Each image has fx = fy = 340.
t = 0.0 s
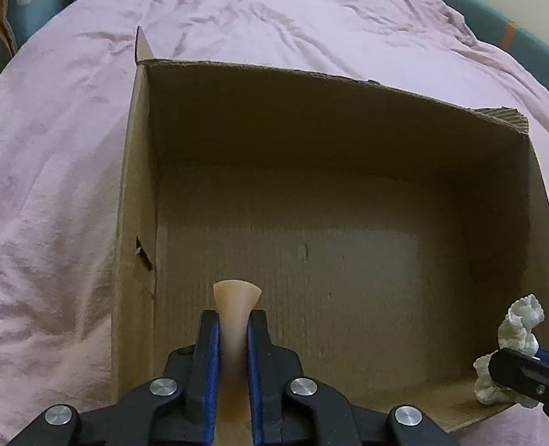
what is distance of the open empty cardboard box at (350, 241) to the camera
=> 10.1 inches
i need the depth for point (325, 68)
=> 21.5 inches
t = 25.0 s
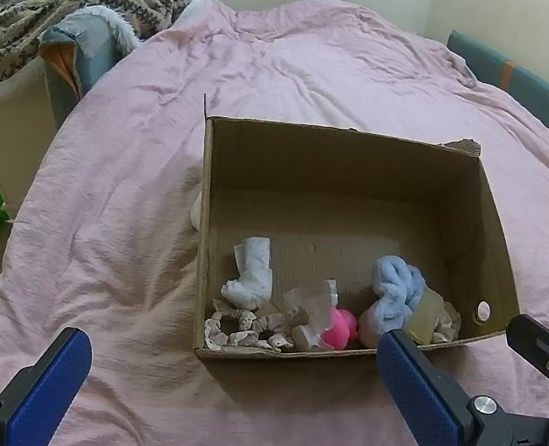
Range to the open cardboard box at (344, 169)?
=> 13.3 inches
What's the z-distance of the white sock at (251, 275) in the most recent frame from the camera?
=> 11.5 inches
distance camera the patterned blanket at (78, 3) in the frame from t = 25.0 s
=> 19.4 inches
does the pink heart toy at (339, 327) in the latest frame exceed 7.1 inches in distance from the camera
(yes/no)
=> Yes
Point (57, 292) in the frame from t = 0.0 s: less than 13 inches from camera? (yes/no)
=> Yes
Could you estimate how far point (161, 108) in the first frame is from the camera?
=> 7.0 inches
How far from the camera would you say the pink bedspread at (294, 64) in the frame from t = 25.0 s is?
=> 39.2 inches
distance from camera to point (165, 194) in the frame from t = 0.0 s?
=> 9.2 inches
